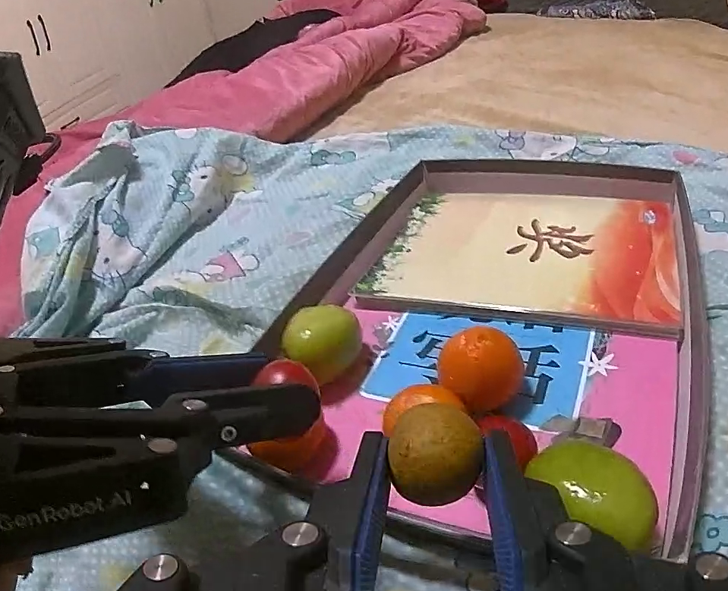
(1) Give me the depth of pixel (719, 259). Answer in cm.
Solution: 24.5 cm.
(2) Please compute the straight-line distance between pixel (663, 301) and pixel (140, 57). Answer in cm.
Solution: 276.2 cm.
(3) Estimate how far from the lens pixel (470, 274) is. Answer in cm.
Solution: 28.7 cm.
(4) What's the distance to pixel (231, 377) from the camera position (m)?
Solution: 0.175 m.
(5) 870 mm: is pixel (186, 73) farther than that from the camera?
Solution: Yes.
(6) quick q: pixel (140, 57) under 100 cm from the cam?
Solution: No.
